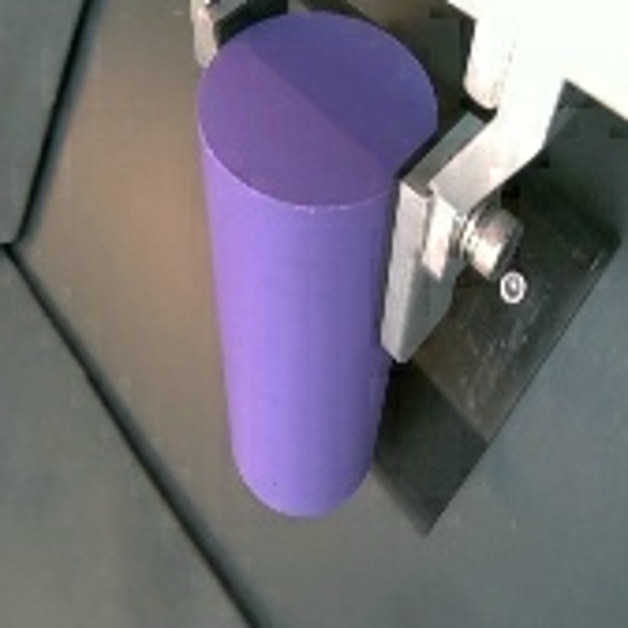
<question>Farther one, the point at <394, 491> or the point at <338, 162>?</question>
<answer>point at <394, 491></answer>
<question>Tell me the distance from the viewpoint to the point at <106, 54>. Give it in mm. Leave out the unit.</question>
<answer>342</answer>
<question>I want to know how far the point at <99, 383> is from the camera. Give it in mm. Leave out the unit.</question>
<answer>369</answer>
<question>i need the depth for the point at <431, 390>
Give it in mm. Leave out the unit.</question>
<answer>250</answer>
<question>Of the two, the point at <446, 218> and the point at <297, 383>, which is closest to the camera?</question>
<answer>point at <446, 218></answer>
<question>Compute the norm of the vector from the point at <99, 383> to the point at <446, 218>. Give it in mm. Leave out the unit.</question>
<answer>313</answer>
